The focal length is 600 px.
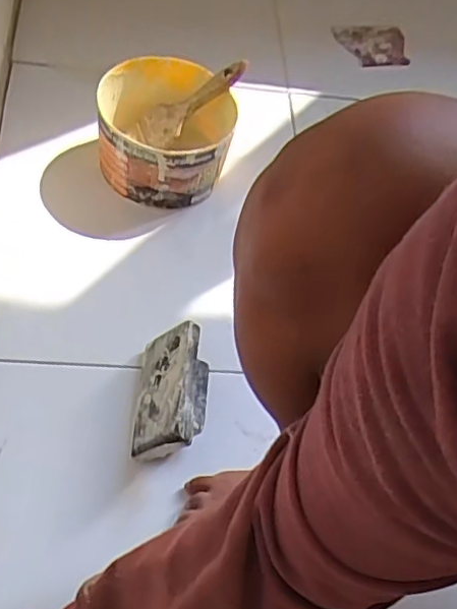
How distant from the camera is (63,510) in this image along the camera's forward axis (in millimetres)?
549

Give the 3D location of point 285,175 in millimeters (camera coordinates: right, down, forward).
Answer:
(23, -53, 267)

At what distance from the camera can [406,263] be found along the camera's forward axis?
7.57 inches

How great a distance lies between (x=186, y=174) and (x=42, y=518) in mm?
430

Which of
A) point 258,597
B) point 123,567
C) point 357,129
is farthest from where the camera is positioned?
point 123,567

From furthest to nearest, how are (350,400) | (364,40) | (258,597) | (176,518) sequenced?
(364,40)
(176,518)
(258,597)
(350,400)

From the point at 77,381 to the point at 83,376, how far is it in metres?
0.010

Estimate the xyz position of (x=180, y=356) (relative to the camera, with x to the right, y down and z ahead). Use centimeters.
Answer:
(-4.8, 5.2, 59.4)

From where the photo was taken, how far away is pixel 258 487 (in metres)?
0.300

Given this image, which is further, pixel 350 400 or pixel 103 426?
pixel 103 426

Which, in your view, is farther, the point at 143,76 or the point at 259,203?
the point at 143,76

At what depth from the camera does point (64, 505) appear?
1.810 feet

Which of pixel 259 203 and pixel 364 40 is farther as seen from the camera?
pixel 364 40

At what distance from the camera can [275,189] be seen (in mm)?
270

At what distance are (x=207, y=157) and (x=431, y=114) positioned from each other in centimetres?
48.4

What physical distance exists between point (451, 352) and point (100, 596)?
0.963ft

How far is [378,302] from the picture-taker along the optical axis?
0.662 feet

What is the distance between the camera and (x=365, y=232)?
0.806ft

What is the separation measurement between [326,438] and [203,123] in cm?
66.4

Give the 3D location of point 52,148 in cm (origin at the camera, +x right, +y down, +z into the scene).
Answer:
(-22.9, -19.9, 79.3)

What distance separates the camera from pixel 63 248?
2.452ft

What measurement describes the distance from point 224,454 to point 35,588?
247 millimetres

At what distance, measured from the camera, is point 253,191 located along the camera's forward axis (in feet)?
0.969
